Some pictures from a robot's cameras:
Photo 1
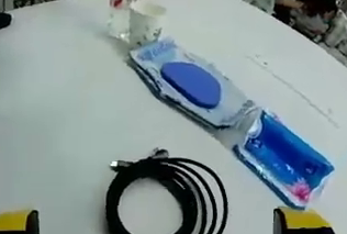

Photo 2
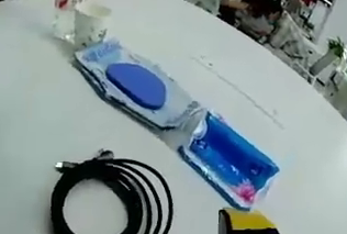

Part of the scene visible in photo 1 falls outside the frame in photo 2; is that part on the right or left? left
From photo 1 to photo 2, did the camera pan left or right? right
